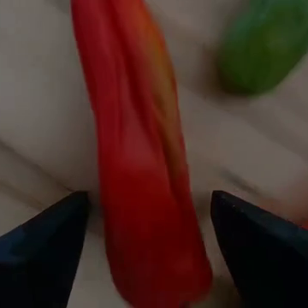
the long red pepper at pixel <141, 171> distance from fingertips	3.3cm
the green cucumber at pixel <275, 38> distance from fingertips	7.1cm
